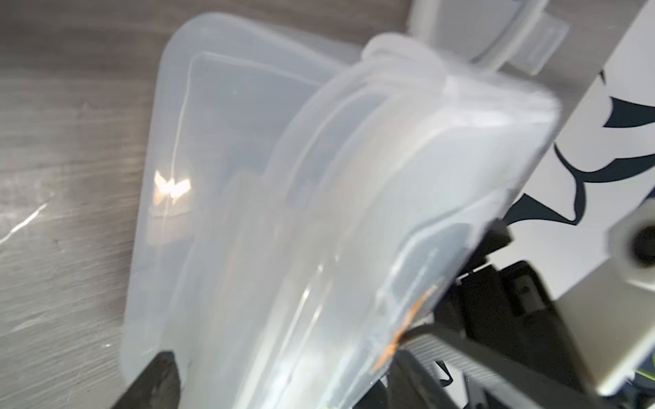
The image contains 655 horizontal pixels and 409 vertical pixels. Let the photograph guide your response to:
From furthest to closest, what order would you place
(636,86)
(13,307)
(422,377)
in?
1. (636,86)
2. (13,307)
3. (422,377)

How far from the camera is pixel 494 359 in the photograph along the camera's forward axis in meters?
0.147

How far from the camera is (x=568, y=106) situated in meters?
0.530

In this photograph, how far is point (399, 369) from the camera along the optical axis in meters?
0.096

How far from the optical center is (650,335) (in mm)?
178

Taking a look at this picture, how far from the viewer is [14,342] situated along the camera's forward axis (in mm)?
126

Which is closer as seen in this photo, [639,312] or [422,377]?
[422,377]

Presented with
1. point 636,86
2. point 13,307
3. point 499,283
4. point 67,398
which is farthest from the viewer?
point 636,86

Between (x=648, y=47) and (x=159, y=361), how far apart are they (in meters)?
0.708

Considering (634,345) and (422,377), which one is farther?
(634,345)

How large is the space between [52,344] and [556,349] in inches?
9.19

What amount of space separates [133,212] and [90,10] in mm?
73

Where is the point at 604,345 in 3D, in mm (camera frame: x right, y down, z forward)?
(128, 61, 189)

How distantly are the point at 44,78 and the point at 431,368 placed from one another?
165mm

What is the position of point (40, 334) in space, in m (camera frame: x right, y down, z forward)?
(-0.121, 0.052, 0.132)

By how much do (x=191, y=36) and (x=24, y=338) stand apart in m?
0.133

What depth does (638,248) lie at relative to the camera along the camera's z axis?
18.4 centimetres

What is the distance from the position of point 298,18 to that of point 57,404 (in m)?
0.208

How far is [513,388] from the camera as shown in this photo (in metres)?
0.144

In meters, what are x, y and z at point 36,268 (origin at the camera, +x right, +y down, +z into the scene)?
(-0.109, 0.023, 0.115)

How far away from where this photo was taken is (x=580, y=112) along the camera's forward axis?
600 mm

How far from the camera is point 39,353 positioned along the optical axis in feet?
0.450

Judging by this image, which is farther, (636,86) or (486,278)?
(636,86)
